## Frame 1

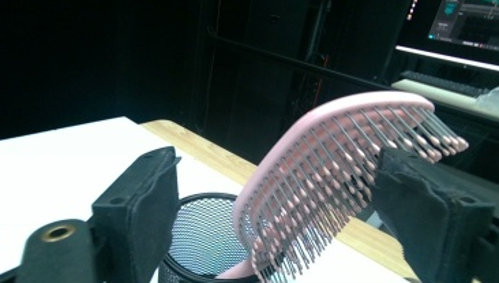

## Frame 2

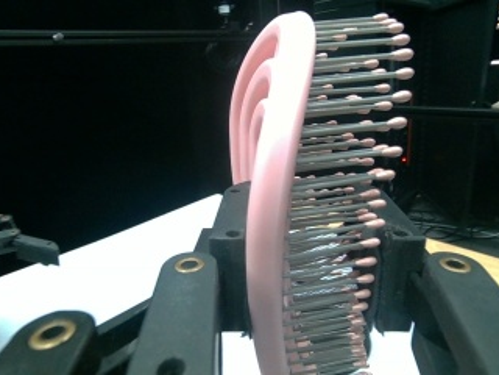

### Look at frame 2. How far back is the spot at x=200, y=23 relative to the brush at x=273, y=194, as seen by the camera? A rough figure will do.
1215 mm

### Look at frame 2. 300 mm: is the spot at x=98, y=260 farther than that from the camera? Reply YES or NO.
YES

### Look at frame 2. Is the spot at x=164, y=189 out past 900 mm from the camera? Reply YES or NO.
YES

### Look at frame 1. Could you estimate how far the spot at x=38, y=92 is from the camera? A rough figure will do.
1022 mm

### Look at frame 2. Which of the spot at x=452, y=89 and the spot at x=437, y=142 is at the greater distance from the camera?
the spot at x=437, y=142

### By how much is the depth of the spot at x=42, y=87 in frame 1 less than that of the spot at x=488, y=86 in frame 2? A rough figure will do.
256 mm

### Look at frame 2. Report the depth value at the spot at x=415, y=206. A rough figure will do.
1961 mm

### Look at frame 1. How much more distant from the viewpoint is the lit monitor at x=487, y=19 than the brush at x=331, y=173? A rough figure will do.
1077 mm

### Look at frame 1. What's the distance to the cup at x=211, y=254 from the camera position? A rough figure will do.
237 mm

